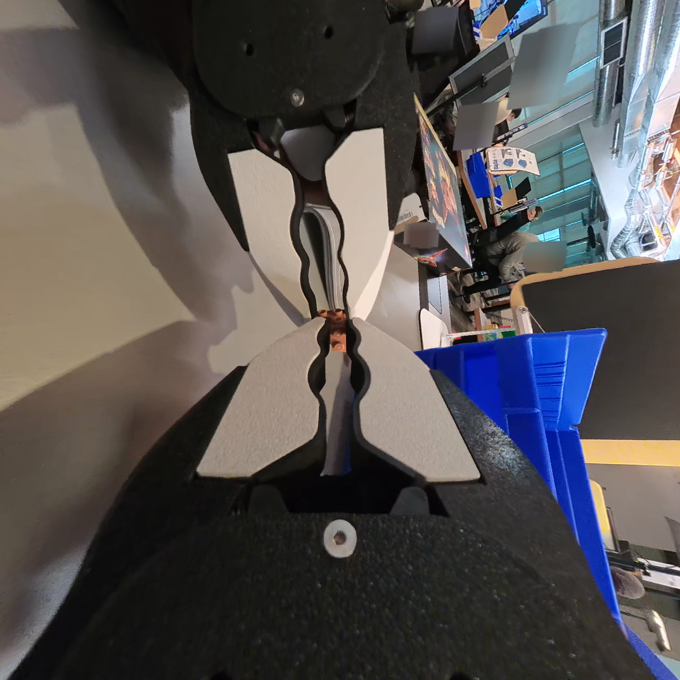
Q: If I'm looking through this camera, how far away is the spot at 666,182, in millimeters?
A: 4694
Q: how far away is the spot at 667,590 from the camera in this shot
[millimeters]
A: 3994
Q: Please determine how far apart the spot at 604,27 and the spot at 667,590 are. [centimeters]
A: 860.0
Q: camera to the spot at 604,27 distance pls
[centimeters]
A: 462.3
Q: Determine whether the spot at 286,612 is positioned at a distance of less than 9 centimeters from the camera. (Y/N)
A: Y
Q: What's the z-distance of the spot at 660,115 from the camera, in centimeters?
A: 425.2
